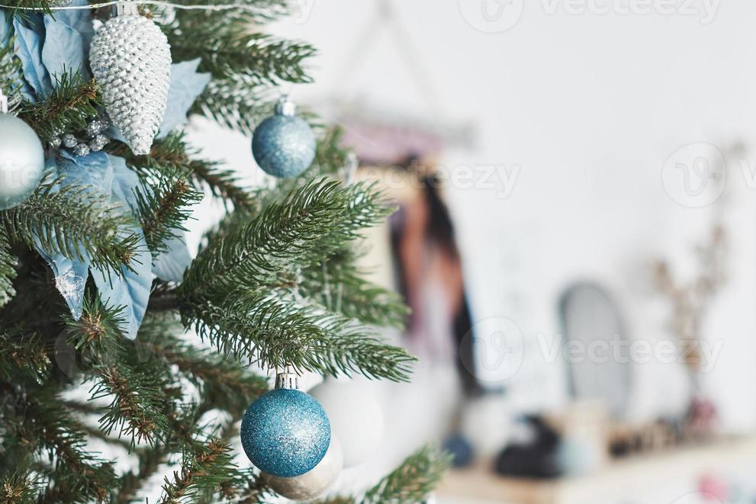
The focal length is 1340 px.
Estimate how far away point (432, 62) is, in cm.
207.4
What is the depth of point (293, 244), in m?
0.796
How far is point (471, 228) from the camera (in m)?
2.167
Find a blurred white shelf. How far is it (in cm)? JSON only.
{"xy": [613, 473], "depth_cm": 217.8}
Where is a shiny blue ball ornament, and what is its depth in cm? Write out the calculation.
Position in the image: (286, 430)
Edges: (284, 476), (286, 374)
Span in the image = √((286 − 284)² + (476 − 374)²) = 102 px
Real span ≈ 6.0 cm
Depth = focal length × real span / span in the image = 1340 × 6.0 / 102 = 78.8 cm
